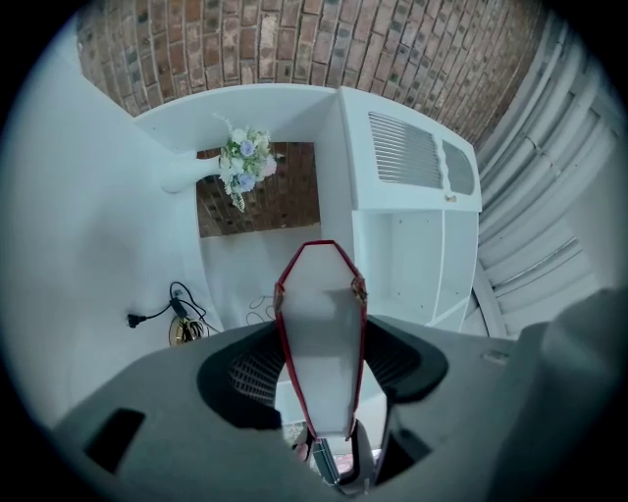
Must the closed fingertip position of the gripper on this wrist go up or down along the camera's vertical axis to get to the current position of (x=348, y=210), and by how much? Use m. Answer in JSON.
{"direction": "up", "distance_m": 0.135}

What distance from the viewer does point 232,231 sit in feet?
3.149

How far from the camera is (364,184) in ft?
0.898

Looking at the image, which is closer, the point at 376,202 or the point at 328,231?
the point at 376,202

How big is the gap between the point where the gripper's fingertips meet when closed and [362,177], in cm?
26.6

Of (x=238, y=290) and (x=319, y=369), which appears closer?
(x=319, y=369)

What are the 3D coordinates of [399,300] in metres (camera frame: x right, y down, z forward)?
(0.371, 0.234, 0.591)

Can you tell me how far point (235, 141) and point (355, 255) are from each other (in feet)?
1.332

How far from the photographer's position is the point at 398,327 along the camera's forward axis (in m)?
0.064

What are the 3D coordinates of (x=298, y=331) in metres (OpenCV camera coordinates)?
(-0.010, 0.049, 0.079)

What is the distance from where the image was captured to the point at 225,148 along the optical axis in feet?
1.009

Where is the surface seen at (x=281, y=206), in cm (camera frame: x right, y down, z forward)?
(-21.7, -25.7, 86.8)

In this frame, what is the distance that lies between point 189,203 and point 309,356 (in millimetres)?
572

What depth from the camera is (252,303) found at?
2.583 ft

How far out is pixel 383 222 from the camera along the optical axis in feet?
1.951

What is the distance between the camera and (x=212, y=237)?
94.5cm

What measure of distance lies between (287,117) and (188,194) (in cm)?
40.1

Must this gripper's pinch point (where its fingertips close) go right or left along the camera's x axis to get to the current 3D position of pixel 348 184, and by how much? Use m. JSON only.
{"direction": "right", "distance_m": 0.058}

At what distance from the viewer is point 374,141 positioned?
274 mm

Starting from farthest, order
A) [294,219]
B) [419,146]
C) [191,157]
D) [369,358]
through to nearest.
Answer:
[294,219] → [191,157] → [419,146] → [369,358]

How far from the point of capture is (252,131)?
34.7 centimetres

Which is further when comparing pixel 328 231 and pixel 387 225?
pixel 387 225

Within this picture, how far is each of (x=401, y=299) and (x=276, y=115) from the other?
80.2 cm

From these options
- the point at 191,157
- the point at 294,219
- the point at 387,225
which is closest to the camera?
the point at 191,157

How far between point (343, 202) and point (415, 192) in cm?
18.2

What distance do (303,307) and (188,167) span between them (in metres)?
0.531

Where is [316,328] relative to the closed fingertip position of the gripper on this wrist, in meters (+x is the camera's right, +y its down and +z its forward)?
(-0.008, -0.007, -0.032)
